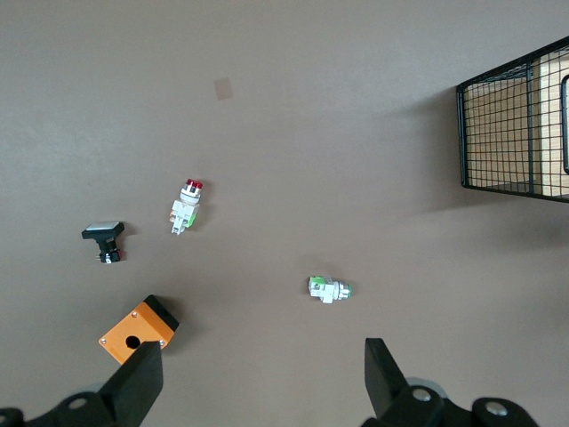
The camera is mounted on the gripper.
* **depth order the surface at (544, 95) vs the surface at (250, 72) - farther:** surface at (250, 72)
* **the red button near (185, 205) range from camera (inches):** 20.0
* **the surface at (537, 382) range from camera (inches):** 23.6
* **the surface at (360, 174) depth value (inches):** 21.0
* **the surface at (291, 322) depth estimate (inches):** 22.5
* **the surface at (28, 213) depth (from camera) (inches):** 21.0
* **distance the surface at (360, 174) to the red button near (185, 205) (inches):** 10.6
